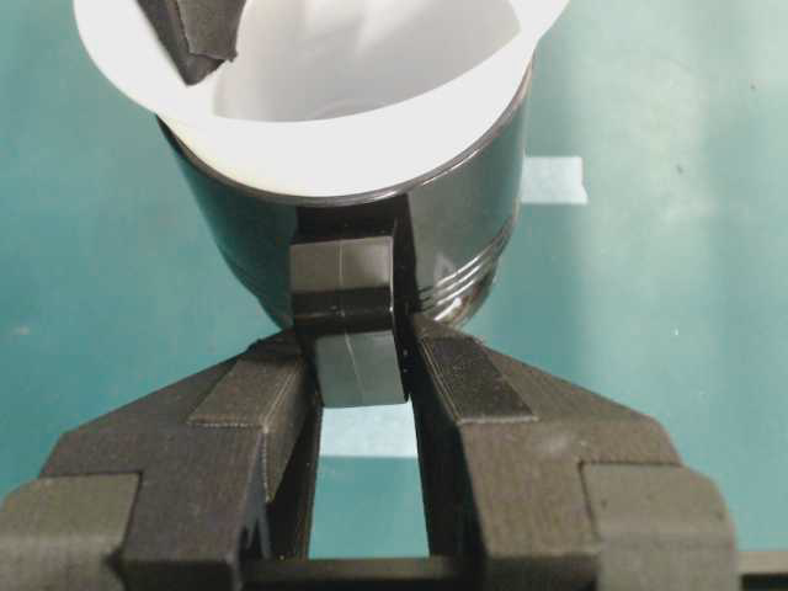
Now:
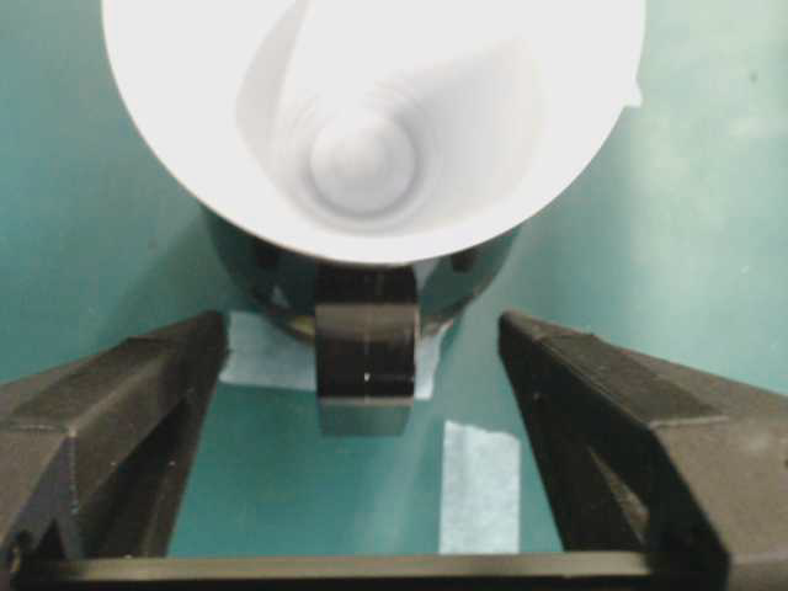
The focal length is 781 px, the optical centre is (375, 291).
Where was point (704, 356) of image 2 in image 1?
[644, 406]
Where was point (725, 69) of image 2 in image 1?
[657, 165]
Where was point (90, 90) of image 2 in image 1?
[154, 227]
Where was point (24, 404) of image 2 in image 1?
on the gripper
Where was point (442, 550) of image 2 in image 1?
hidden
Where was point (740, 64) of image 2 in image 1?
[669, 159]
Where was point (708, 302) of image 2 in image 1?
[646, 362]
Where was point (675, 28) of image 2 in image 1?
[614, 133]
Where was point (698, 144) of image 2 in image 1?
[635, 232]
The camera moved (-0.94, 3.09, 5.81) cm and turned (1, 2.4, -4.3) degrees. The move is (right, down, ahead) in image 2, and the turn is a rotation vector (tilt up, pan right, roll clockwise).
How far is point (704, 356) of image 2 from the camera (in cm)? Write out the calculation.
Same point in image 1: (644, 406)
Lens distortion: small
Corrected for the turn = (644, 406) rotated by (-1, -2.4, 4.3) degrees = (599, 437)
Disparity in x = 599 - 704 = -105 px
Pixels from centre = 599 - 375 = 224 px
Depth = (focal length · move right - pixels from centre · move ahead) / disparity = (781 · (-0.94) - 224 · 5.81) / (-105) = (-734.14 - 1301.44) / (-105) = -2035.58 / (-105) = 19.4 cm
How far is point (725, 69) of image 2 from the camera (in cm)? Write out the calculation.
Same point in image 1: (657, 165)
Lens distortion: small
Corrected for the turn = (657, 165) rotated by (-1, -2.4, 4.3) degrees = (628, 201)
Disparity in y = 201 - 69 = 132 px
Pixels from centre = 201 - 291 = -90 px
Depth = (focal length · move down - pixels from centre · move ahead) / disparity = (781 · 3.09 - (-90) · 5.81) / 132 = (2413.29 - (-522.9)) / 132 = 2936.19 / 132 = 22.2 cm
